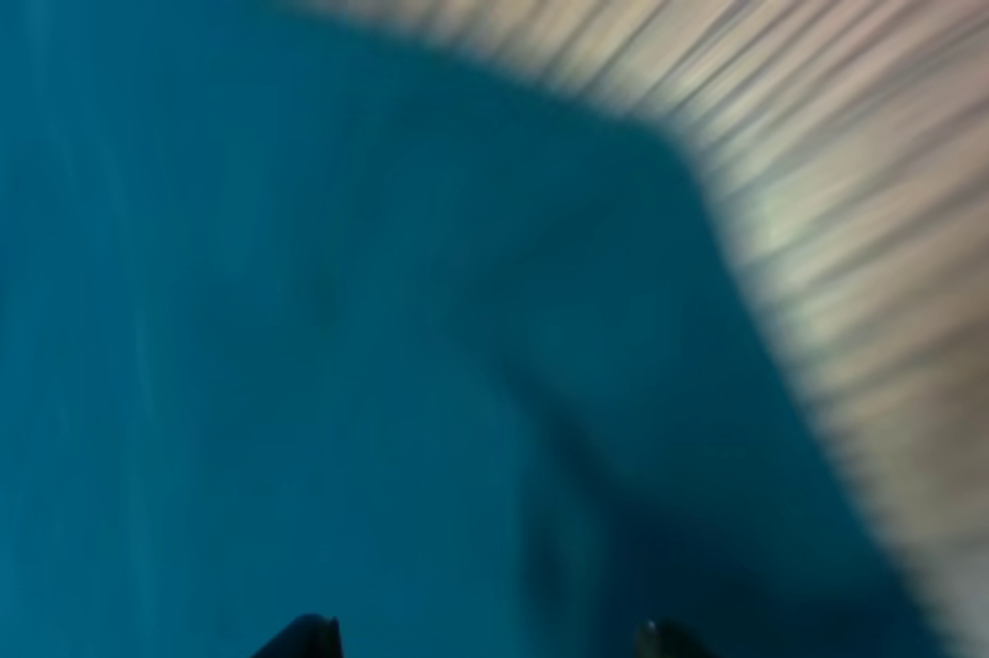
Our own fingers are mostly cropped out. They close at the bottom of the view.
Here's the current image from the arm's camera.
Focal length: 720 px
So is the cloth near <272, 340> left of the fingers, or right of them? left
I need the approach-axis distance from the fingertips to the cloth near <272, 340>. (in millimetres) 99
